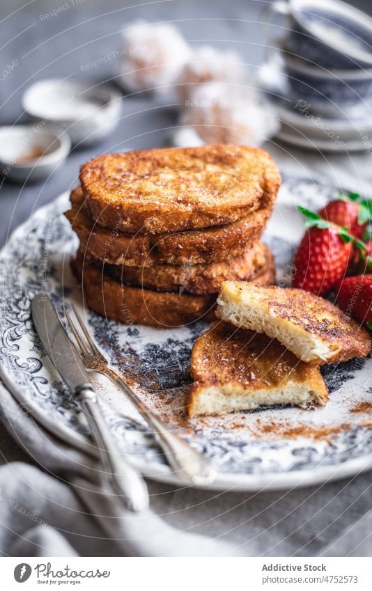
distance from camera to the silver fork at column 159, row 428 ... 45 centimetres
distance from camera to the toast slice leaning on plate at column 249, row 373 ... 48 centimetres
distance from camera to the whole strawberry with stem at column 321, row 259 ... 56 centimetres
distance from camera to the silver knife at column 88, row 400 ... 46 centimetres
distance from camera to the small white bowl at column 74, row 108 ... 77 centimetres
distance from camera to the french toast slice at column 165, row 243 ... 52 centimetres
